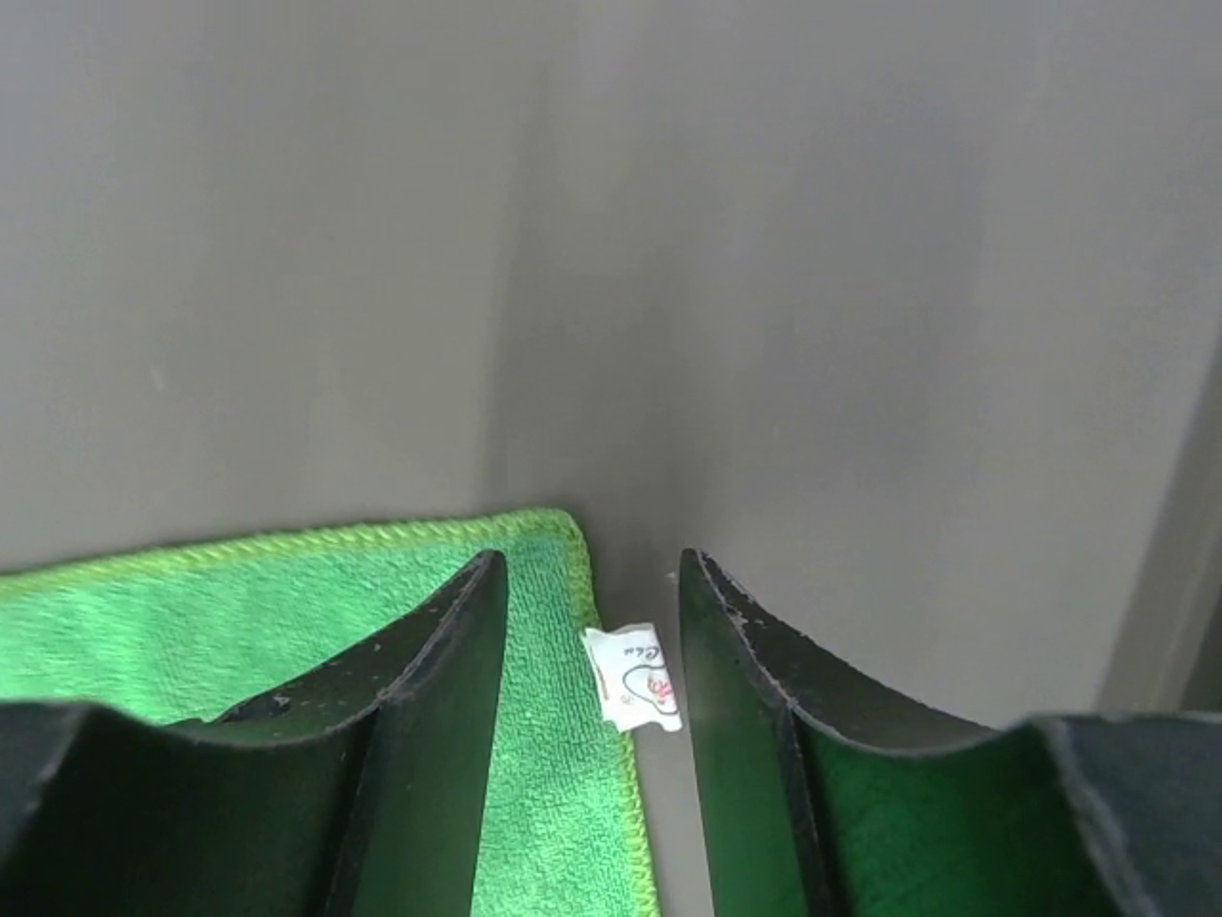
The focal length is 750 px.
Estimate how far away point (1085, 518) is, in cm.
15.6
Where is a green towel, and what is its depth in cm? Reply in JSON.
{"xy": [163, 635], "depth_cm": 16.2}
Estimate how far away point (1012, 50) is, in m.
0.140
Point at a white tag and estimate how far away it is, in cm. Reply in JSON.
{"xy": [625, 658], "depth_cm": 15.7}
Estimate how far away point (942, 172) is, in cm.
14.4
